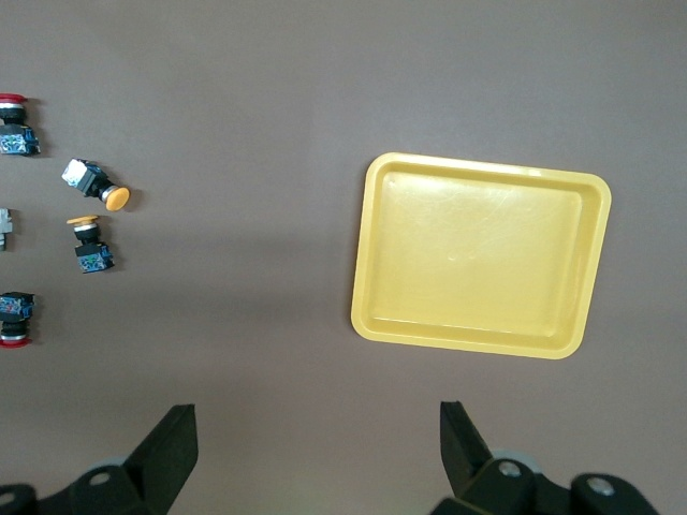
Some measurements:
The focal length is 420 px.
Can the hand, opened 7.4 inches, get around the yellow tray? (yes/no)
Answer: no
